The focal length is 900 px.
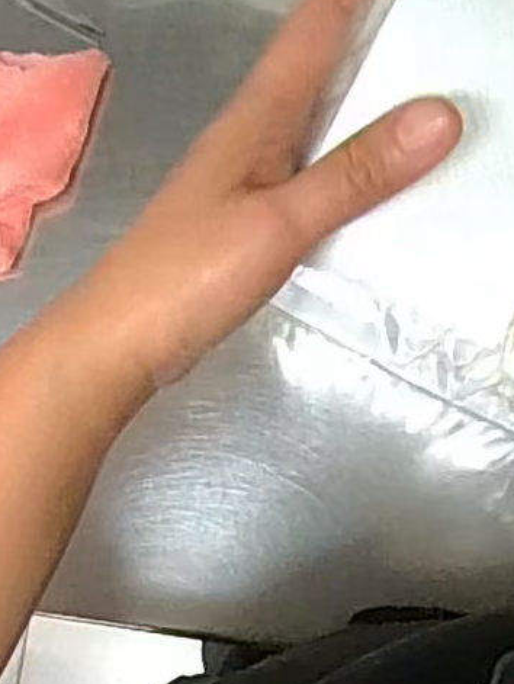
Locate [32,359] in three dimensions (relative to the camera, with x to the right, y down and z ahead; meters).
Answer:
(-0.068, 0.006, 0.271)

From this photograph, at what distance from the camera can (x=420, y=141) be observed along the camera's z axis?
25.1cm

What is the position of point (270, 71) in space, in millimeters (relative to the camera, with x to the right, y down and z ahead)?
(4, -83, 289)

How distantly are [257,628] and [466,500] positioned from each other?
0.115 m

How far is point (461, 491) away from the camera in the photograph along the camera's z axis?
422 millimetres

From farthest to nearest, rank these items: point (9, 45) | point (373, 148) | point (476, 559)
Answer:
point (9, 45) → point (476, 559) → point (373, 148)

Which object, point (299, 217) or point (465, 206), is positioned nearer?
point (299, 217)

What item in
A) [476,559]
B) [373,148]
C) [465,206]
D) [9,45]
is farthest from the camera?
[9,45]

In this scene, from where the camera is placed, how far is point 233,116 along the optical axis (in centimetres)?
28.6

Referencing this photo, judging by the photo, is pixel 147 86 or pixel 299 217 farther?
pixel 147 86

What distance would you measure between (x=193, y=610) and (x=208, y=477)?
6.3cm

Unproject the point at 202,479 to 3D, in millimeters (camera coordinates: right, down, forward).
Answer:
(-26, 66, 428)

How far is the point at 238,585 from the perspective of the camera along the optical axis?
42.1cm

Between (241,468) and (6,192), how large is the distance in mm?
177

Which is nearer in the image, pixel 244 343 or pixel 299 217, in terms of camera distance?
pixel 299 217

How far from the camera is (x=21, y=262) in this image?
1.482ft

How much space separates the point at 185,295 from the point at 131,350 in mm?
24

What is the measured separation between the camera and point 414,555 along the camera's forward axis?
1.383ft

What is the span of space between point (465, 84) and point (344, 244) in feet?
0.196

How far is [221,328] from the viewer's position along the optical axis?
268 millimetres

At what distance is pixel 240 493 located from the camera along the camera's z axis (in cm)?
42.9

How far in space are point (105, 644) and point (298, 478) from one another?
0.446 metres

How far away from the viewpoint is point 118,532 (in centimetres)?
41.6
